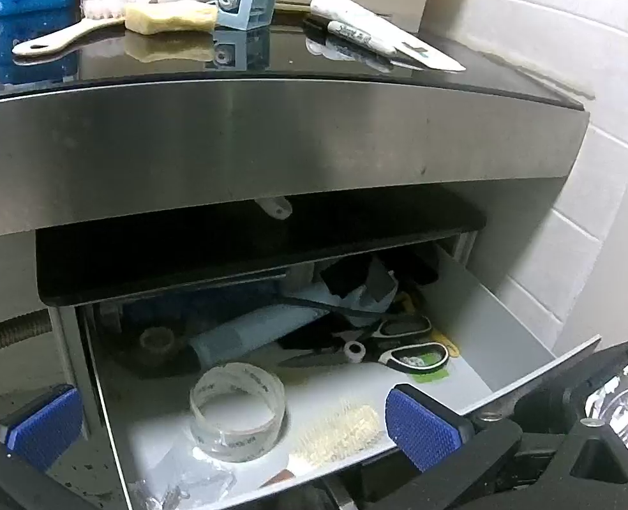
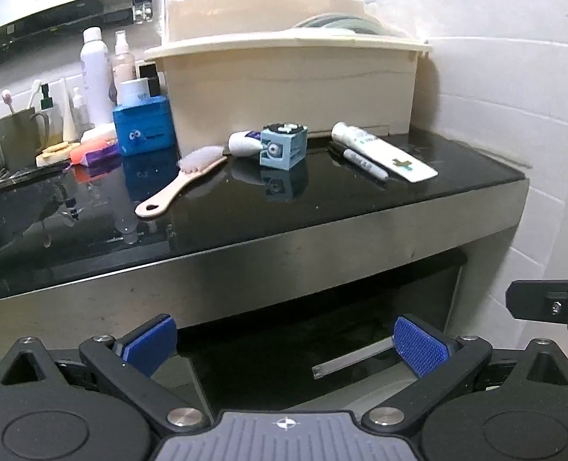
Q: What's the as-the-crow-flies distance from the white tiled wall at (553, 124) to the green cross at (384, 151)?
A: Approximately 23.4 cm
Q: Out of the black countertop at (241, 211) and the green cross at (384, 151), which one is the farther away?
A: The green cross
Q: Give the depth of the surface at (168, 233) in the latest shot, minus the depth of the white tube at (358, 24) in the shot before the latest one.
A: -9.3 cm
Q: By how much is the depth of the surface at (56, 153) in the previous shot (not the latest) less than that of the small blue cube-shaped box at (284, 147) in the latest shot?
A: 17.9 cm
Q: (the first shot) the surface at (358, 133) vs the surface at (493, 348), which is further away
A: The surface at (493, 348)
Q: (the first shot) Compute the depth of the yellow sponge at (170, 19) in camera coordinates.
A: Approximately 27.5 cm
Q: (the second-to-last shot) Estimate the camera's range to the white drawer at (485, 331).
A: Approximately 50.3 cm
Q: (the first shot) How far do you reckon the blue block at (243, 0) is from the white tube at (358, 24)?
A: Approximately 10.1 cm
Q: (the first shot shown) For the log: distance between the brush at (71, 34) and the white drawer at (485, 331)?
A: Approximately 48.2 cm
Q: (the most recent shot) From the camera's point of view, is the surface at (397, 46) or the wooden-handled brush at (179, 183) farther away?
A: The surface at (397, 46)
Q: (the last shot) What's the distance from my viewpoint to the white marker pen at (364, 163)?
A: Approximately 36.7 cm
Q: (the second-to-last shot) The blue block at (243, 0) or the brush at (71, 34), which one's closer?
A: The brush
